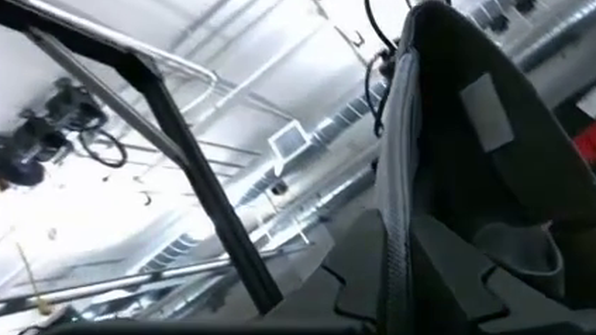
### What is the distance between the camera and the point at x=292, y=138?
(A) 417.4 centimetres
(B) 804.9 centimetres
(A) 417.4 centimetres

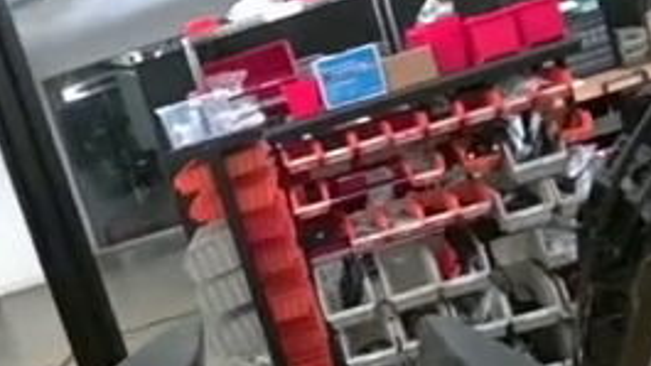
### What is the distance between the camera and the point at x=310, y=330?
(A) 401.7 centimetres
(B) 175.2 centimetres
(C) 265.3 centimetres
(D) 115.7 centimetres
(C) 265.3 centimetres

